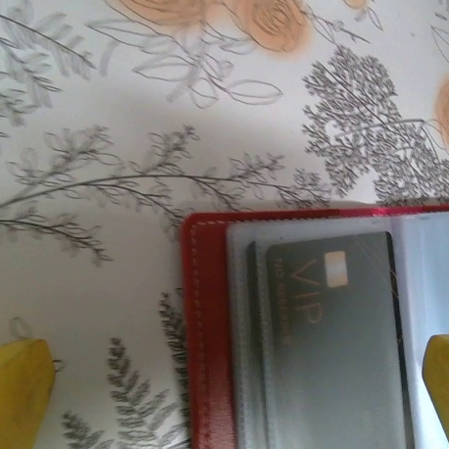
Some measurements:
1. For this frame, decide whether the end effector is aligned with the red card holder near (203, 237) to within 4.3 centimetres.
yes
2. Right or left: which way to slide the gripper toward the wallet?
right
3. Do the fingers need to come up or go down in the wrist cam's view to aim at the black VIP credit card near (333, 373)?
down
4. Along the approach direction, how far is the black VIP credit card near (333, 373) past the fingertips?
2.2 centimetres
